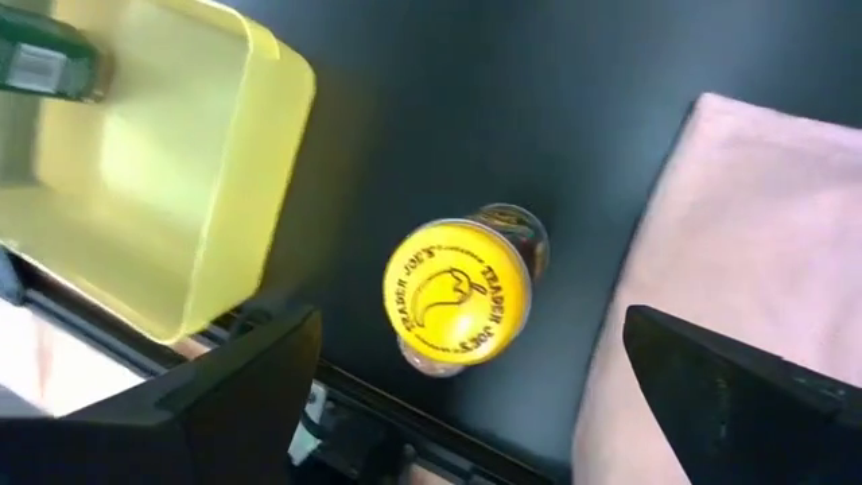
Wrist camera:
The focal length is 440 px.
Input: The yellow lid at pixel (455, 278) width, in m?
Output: The true width of the yellow lid at pixel (455, 278) is 0.047 m.
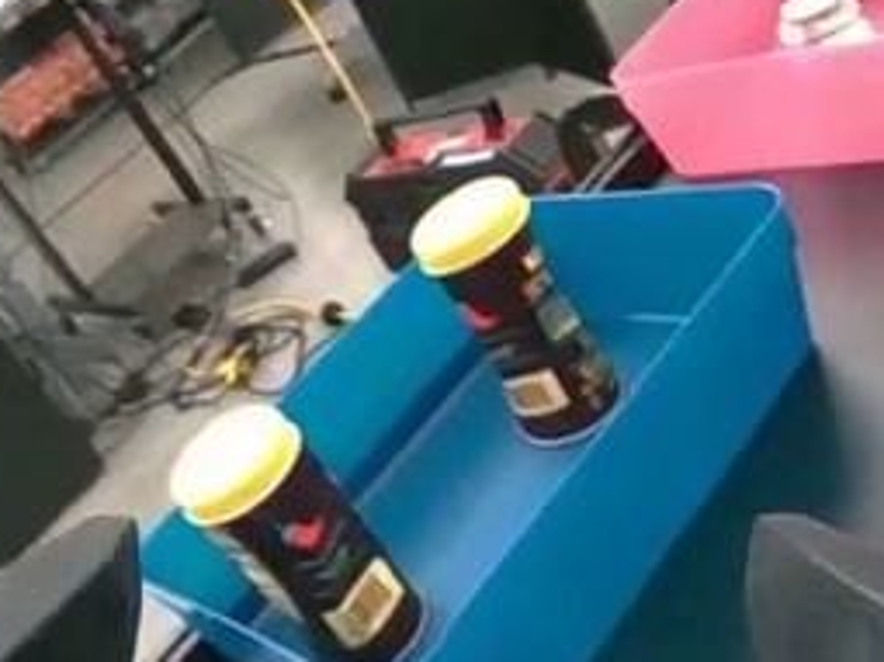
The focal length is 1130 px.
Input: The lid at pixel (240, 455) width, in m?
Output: The true width of the lid at pixel (240, 455) is 0.050 m.
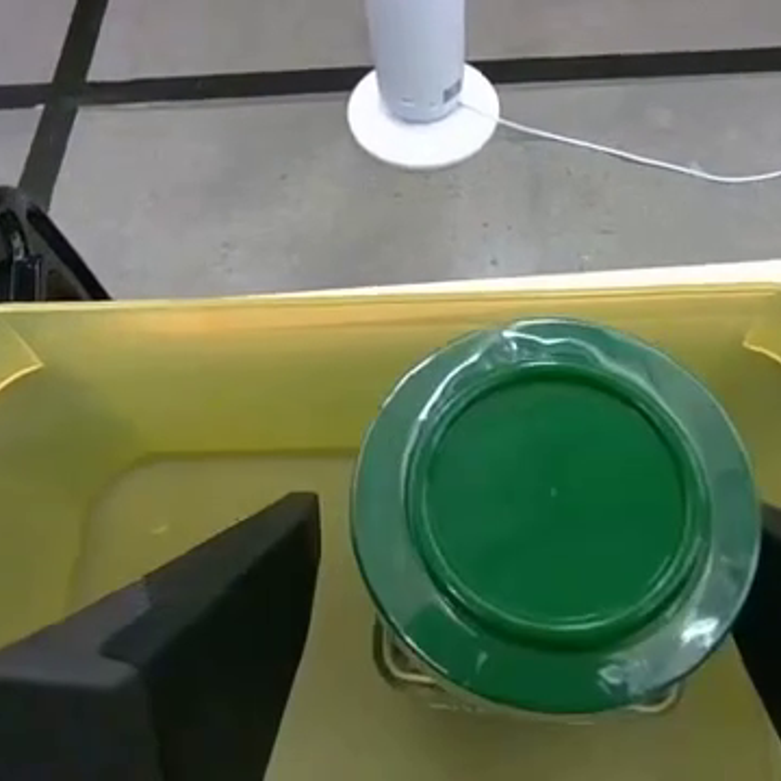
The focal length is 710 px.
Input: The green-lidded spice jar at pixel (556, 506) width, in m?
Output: The true width of the green-lidded spice jar at pixel (556, 506) is 0.045 m.
